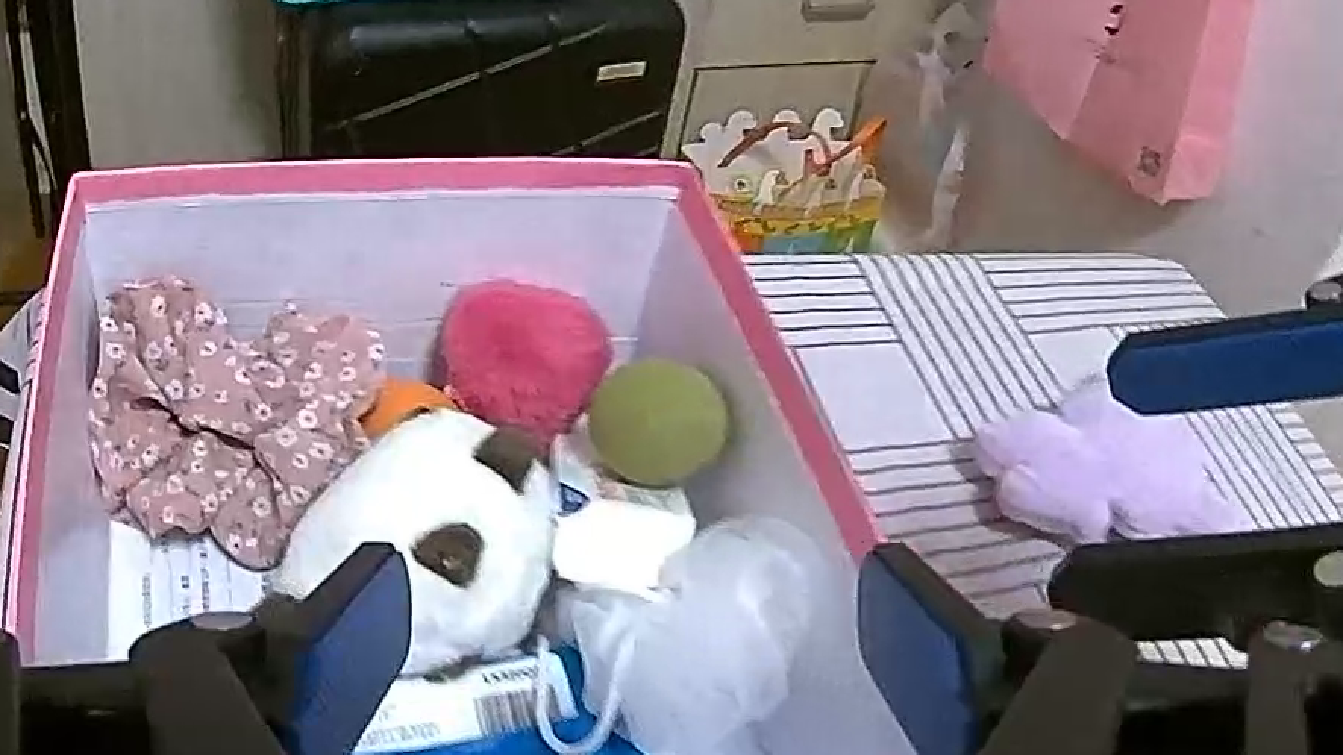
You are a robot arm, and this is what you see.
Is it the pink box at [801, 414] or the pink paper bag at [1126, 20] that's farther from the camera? The pink paper bag
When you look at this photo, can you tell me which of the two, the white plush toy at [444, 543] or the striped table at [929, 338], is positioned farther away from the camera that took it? The striped table
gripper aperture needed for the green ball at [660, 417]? 1.8 in
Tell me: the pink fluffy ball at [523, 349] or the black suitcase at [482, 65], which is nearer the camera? The pink fluffy ball
